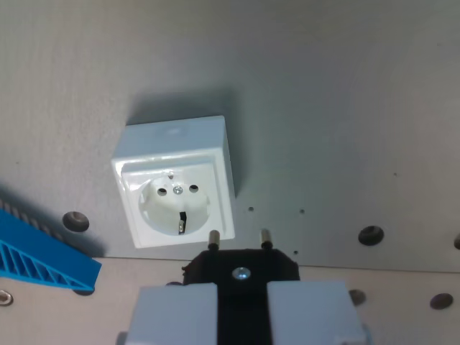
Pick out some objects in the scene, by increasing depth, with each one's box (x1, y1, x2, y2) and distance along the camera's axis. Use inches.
- white power socket: [111, 116, 235, 248]; 10.0 in
- blue plastic part: [0, 210, 101, 290]; 11.2 in

